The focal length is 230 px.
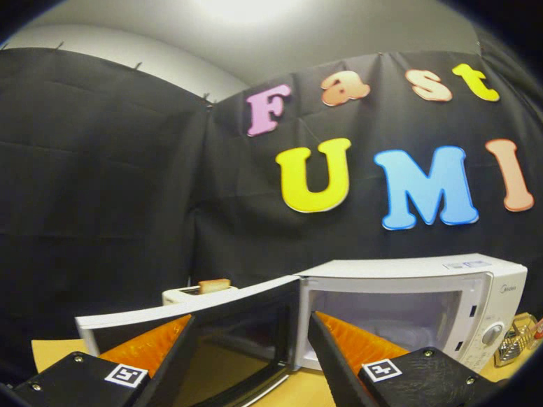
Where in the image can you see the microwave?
(413, 302)

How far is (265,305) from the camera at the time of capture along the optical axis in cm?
24.8

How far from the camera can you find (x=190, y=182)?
105.9 centimetres

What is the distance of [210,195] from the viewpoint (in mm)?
1028

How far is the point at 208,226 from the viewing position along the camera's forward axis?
38.78 inches

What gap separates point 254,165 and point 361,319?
0.769 metres

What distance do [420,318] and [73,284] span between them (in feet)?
3.572

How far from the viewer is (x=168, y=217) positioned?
93.1cm

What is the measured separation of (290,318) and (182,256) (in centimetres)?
76.5

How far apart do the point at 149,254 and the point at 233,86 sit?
2.032m

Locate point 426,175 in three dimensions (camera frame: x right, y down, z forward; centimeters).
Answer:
(48.7, -11.6, 59.9)

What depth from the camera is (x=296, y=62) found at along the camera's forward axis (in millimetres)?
1918

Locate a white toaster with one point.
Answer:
(193, 294)

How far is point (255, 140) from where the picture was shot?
3.295 ft

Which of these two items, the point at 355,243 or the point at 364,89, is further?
the point at 364,89

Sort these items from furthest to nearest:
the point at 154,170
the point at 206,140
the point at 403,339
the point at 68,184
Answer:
1. the point at 206,140
2. the point at 154,170
3. the point at 68,184
4. the point at 403,339

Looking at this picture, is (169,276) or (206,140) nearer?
(169,276)

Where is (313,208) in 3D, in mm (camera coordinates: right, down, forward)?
(145, 16, 776)

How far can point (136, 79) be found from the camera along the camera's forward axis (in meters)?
0.902
